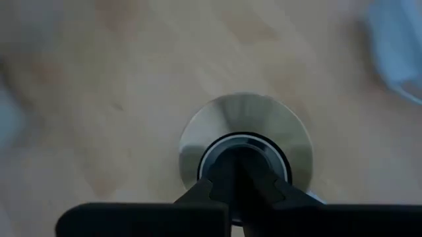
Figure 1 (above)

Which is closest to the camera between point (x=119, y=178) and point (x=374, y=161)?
Point (x=374, y=161) is nearer the lens.
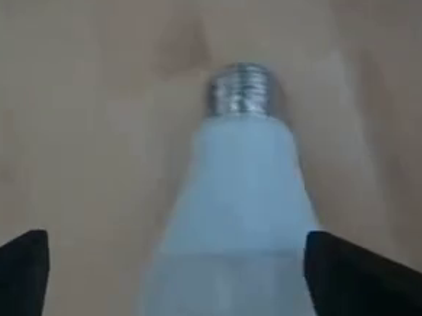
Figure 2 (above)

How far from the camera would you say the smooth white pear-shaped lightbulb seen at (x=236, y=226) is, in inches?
Roughly 6.0 inches from the viewpoint.
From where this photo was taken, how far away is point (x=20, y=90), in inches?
That's 7.3 inches.
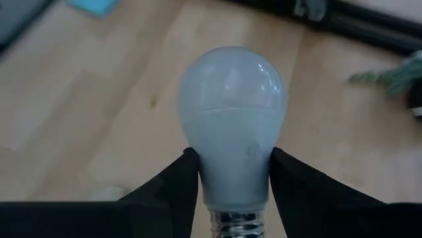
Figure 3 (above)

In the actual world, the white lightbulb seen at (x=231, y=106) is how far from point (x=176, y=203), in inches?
I'd say 1.7 inches.
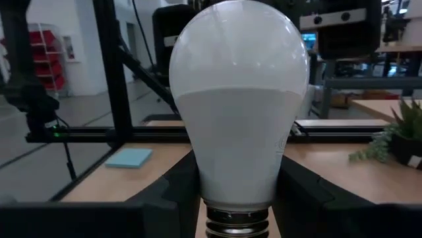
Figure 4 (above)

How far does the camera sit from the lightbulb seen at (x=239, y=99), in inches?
Roughly 2.7 inches from the viewpoint.
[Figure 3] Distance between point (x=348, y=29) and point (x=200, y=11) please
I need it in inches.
Close to 10.2 inches.
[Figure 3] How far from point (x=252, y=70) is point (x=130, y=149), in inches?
It comes to 8.9 inches.
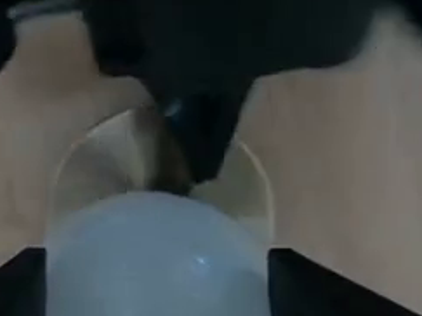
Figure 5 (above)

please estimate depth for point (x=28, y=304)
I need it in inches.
Roughly 3.3 inches from the viewpoint.
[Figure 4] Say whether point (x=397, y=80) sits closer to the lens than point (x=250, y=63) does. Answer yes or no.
no
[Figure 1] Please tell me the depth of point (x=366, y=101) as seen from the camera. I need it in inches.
Its depth is about 6.1 inches.
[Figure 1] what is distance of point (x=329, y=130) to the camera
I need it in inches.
Estimated at 6.2 inches.
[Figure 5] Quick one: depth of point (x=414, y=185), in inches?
Around 10.1 inches.
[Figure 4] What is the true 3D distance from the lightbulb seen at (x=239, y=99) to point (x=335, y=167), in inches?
Estimated: 16.5 inches.
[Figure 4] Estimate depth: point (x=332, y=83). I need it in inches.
Its depth is about 82.1 inches.
